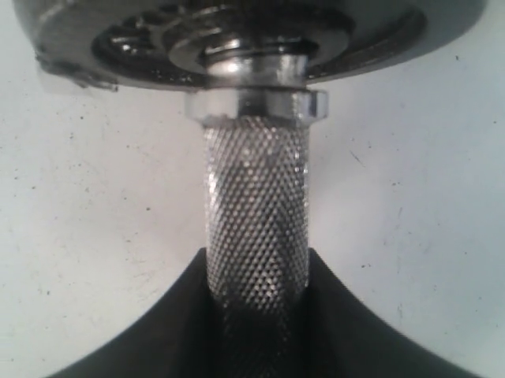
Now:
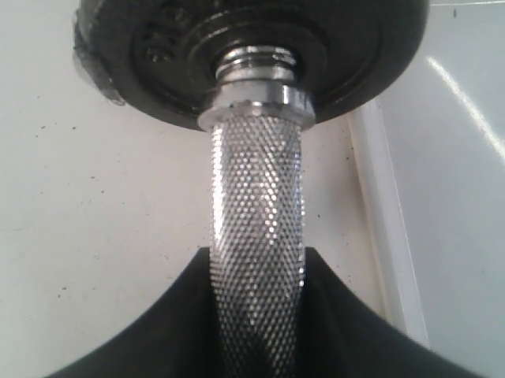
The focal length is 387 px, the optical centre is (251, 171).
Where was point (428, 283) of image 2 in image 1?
out of view
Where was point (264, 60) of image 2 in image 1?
moved
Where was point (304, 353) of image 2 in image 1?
on the gripper
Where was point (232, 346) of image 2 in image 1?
moved
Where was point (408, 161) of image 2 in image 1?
out of view
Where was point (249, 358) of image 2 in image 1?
moved
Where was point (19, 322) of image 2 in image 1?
out of view
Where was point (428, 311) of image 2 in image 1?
out of view
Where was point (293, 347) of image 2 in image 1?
moved
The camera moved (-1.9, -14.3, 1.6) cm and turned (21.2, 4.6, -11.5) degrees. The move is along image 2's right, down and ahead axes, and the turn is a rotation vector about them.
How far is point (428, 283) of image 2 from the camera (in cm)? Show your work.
Match in image 1: out of view, so can't triangulate
Depth ~ 17.8 cm
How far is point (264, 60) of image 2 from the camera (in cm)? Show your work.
Match in image 1: it moved, so can't triangulate
Depth ~ 8.7 cm
